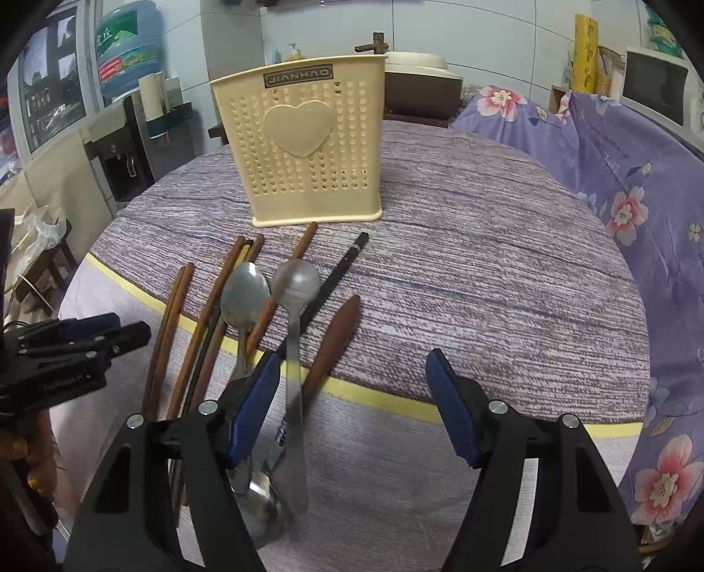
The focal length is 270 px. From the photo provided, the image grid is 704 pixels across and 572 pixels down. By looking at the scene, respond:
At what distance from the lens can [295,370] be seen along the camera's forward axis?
0.479 ft

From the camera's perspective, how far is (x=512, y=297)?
18.3 centimetres

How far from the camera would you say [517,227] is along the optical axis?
0.242 m

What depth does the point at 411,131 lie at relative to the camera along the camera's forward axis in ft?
1.554

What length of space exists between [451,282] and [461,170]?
22.6 centimetres

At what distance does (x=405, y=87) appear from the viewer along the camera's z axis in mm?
543

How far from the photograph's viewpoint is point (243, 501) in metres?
0.093

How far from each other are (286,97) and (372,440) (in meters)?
0.237

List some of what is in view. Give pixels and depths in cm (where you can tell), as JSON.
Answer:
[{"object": "black chopstick", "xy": [339, 272], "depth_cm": 20.6}, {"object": "floral purple cover", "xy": [616, 175]}, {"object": "brown-handled utensil", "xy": [335, 339], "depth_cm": 16.0}]

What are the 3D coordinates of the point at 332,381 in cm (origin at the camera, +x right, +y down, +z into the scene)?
(-1.2, 5.7, 15.0)

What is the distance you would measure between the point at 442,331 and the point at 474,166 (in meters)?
0.302

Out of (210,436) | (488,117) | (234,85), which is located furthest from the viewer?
(488,117)

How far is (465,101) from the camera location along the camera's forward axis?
1.965 ft

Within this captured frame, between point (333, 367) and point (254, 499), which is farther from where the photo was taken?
point (333, 367)

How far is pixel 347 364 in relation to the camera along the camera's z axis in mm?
157

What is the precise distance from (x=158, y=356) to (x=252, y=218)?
174 millimetres

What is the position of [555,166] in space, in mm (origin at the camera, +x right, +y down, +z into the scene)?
(562, -326, 543)

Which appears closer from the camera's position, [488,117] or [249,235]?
[249,235]
